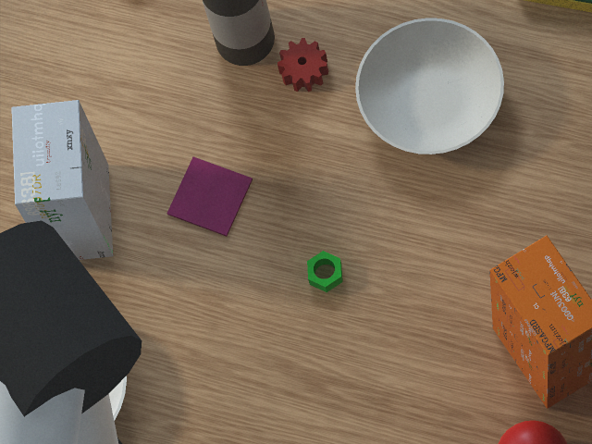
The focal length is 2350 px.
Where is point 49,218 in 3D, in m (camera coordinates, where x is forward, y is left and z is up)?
(2.184, 0.230, 0.003)

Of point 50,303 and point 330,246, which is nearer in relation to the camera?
point 50,303

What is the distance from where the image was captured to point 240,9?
7.324 ft

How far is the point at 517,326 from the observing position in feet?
6.88

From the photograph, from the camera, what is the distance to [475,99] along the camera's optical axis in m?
2.31

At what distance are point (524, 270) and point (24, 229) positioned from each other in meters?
0.56

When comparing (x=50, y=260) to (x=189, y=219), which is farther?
(x=189, y=219)

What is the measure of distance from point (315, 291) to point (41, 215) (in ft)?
0.92

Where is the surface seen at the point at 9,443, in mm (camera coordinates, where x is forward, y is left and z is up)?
(1648, 201, -156)

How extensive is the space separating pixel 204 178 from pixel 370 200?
0.17 m

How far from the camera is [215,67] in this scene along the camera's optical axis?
235.3 cm

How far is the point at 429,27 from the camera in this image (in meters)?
2.31

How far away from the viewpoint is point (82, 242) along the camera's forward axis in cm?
225.0

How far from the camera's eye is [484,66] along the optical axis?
2.30m

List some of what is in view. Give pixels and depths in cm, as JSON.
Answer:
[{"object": "nut", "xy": [321, 261], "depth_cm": 225.9}, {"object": "box", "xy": [63, 176], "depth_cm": 214.9}]

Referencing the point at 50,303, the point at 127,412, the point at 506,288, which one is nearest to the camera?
the point at 50,303

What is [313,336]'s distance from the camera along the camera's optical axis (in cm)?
224.5

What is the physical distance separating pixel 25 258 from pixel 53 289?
3.1 centimetres
